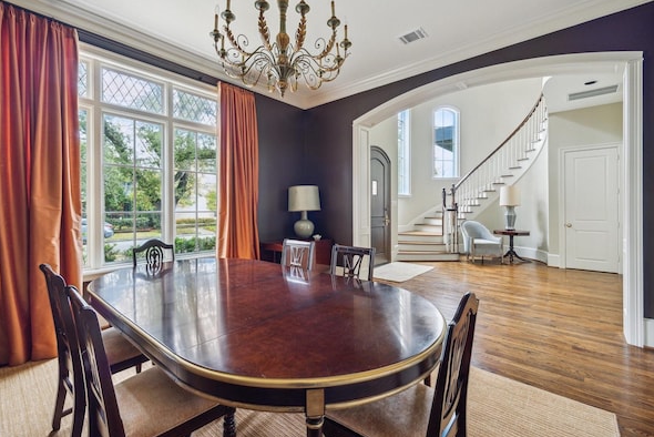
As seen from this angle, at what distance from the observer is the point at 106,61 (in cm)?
289

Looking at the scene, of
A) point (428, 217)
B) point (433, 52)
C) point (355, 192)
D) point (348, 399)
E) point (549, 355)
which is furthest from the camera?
point (428, 217)

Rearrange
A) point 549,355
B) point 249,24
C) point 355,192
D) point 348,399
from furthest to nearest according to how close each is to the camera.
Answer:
point 355,192
point 249,24
point 549,355
point 348,399

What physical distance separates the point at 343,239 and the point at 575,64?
313cm

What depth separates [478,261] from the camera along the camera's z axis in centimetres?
670

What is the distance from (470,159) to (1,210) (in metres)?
8.97

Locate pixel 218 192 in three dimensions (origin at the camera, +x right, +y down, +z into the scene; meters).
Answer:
(-1.31, -0.32, 3.72)

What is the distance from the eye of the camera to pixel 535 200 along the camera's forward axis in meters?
6.75

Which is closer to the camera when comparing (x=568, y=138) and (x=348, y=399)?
(x=348, y=399)

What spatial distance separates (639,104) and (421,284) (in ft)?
10.1

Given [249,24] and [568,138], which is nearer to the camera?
[249,24]

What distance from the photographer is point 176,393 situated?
4.03 feet

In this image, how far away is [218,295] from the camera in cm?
163

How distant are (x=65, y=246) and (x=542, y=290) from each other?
18.1 ft

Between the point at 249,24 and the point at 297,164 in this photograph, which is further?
the point at 297,164

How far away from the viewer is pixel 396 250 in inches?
261

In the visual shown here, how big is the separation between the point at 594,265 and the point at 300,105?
18.9 ft

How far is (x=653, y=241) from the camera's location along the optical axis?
8.49 feet

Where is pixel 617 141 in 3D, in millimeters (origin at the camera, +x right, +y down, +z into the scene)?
(4920, -1306, 5403)

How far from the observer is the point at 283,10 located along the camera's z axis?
1.76 metres

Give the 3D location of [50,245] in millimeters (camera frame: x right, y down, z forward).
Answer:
(-2187, 214, 2393)

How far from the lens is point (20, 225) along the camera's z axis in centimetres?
232

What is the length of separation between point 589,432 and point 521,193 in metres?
6.35
